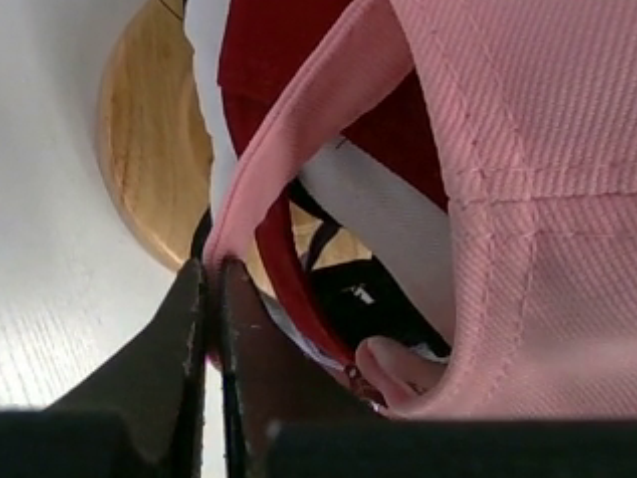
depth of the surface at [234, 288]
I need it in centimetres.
~12.5 centimetres
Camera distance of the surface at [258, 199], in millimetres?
~146 millimetres
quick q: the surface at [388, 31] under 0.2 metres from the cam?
yes
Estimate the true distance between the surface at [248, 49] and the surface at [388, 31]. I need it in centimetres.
~3.4 centimetres
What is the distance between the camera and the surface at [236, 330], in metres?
~0.106 metres
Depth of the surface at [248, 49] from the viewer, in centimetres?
~15.7 centimetres
